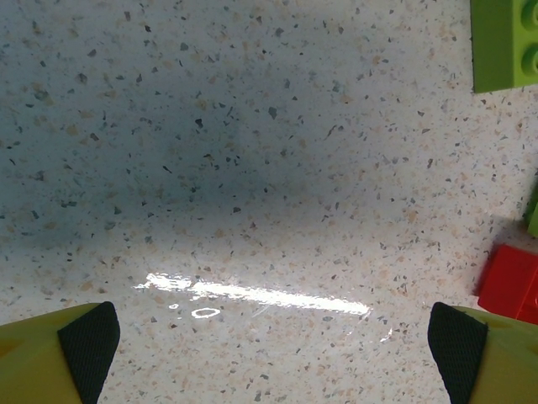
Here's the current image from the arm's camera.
1. To point directly at the lime brick @ x=504, y=42, which way does the arm need to shift in the wrist camera view, upward or downward?
To face the lime brick @ x=504, y=42 head-on, the arm should shift in its camera frame up.
2. Moving forward 5 cm along where it's aimed, does the hand stay short of the lime brick @ x=504, y=42?
Yes
3. Tell me which way, left or right, the TCP should go for the lime brick @ x=504, y=42.
Compared with the jaws, the lime brick @ x=504, y=42 is off to the right.
4. How far do I need to slide sideways to line up with the red brick @ x=514, y=282?
Relative to the jaws, the side-to-side position of the red brick @ x=514, y=282 is 10.7 cm right.
